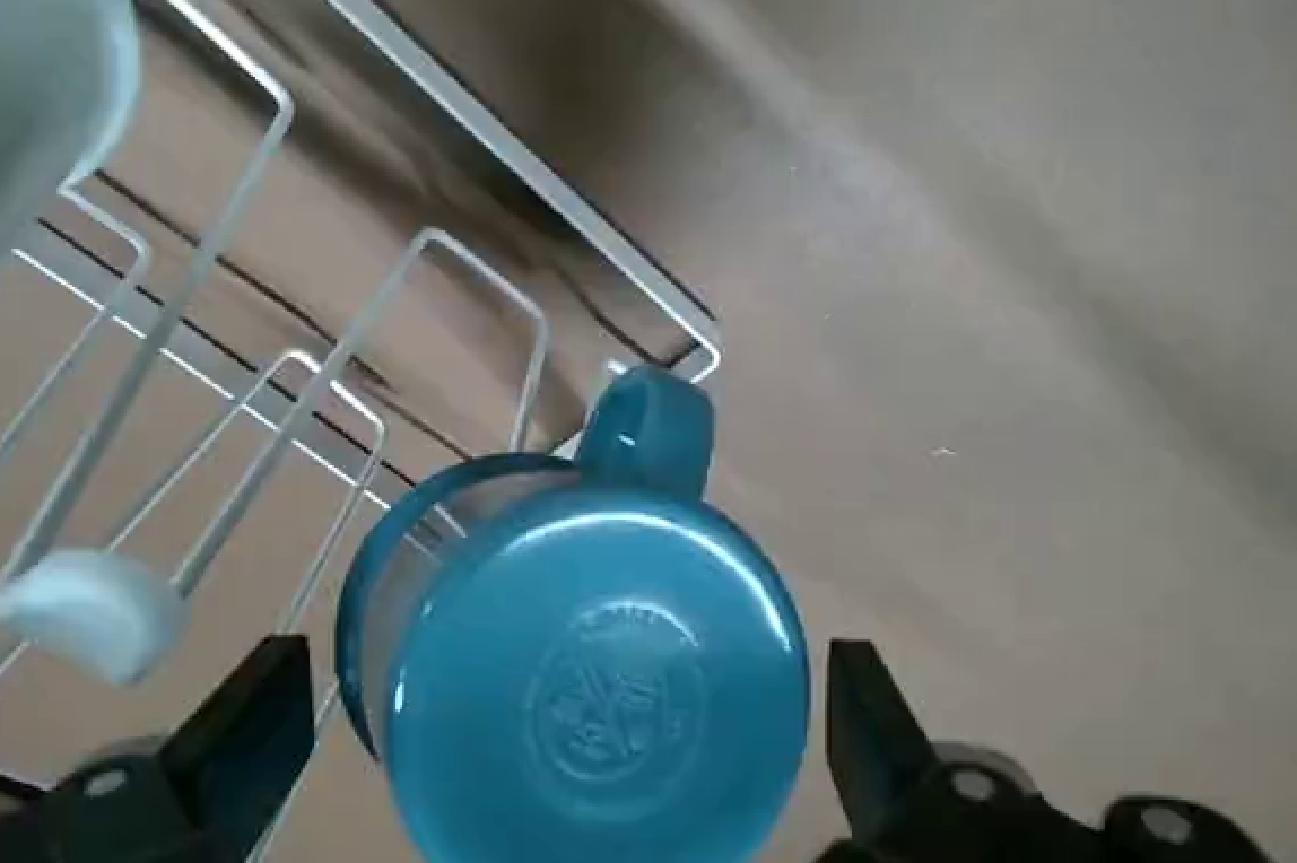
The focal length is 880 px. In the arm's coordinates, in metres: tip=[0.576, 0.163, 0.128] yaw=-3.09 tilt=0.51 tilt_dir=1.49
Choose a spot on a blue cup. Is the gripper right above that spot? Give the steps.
Blue cup: pixel (575, 656)
Spot straight below the gripper: (630, 283)
Gap right in the picture ≈ 0.004 m
Gap up in the picture ≈ 0.027 m (measured parallel to the ground, though from here the point appears below the landing spot)
Picture right, in the arm's axes = (cos(yaw), sin(yaw)) = (cos(-3.09), sin(-3.09)) = (-0.999, -0.052)
Picture up, in the arm's axes = (-sin(yaw), cos(yaw)) = (0.052, -0.999)
Move = gap right × picture right + gap up × picture up = 0.004 × (-0.999, -0.052) + 0.027 × (0.052, -0.999) = (-0.003, -0.027) m
New position = tip + move = (0.576, 0.163) + (-0.003, -0.027) = (0.573, 0.136) m
Distance to move = √((-0.003)² + (-0.027)²) = 0.027 m
Lined up (within 0.02 m)? 0.027 ≥ 0.02, so no
